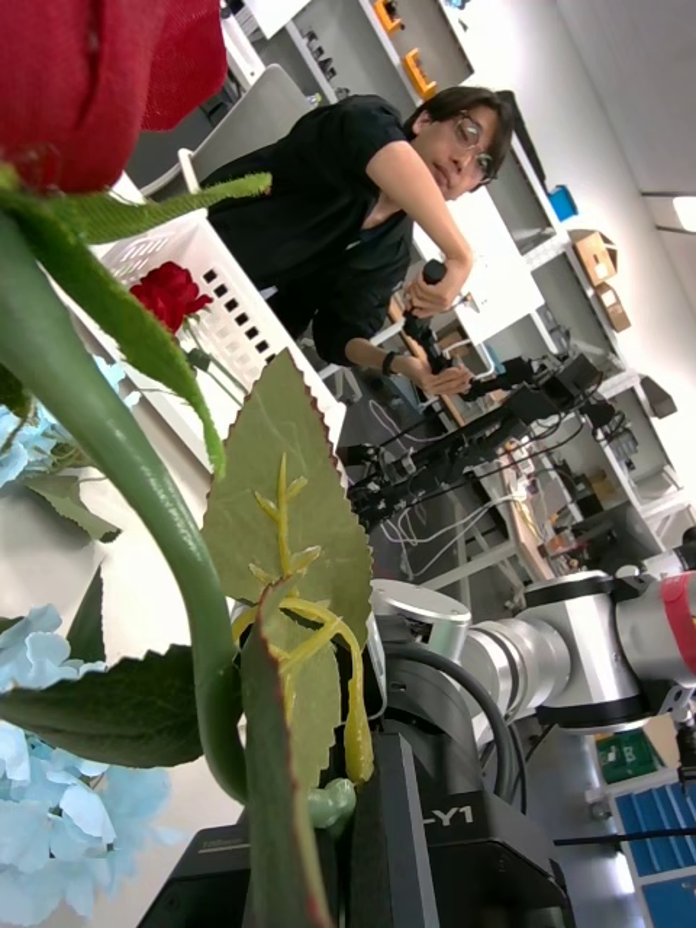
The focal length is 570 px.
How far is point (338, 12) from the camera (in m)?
3.896
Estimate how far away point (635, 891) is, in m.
3.836
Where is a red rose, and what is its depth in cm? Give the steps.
Pixel: (170, 292)
Endpoints: (152, 272), (188, 315)
Size in the image = √((188 - 152)² + (315 - 272)²) = 56 px
True size ≈ 7.0 cm
Depth = focal length × true size / size in the image = 570 × 7.0 / 56 = 71.2 cm
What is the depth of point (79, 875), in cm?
30.8
